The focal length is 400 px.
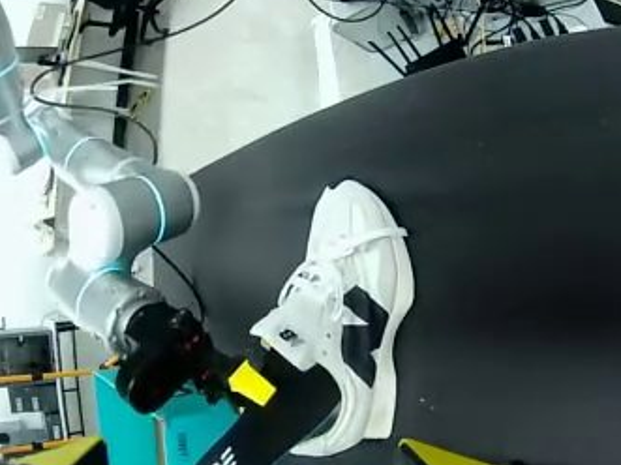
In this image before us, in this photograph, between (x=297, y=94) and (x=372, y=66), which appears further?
(x=297, y=94)

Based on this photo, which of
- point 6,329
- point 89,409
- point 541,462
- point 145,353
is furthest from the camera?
point 89,409

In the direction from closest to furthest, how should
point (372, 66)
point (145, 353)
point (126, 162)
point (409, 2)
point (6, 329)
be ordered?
1. point (145, 353)
2. point (126, 162)
3. point (409, 2)
4. point (372, 66)
5. point (6, 329)

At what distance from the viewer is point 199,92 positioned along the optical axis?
237.1 cm

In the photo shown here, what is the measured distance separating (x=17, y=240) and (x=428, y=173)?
3164 millimetres

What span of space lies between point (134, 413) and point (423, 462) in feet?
2.96

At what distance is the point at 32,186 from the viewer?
262.4 centimetres

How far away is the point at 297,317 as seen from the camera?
1.170 ft

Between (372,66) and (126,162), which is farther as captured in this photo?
(372,66)

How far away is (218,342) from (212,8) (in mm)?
2482

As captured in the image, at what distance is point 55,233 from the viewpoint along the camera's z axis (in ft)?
7.37

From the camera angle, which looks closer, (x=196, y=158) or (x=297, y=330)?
(x=297, y=330)

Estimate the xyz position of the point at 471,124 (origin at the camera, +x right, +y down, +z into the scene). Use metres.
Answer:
(0.162, -0.112, 0.364)

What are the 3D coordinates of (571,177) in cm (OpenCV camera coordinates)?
(22.9, -5.9, 29.1)

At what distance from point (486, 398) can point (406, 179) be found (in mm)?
236

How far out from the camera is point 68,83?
8.033ft

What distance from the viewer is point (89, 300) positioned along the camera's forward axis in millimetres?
422

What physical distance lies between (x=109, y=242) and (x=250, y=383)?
0.763ft

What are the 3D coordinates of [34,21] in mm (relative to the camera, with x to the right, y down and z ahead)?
(-2458, -2224, 2730)

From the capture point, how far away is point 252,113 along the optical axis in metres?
1.95

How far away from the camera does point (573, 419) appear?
0.857 feet

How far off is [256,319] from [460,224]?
13.46 inches

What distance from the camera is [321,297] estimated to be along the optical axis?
1.222ft
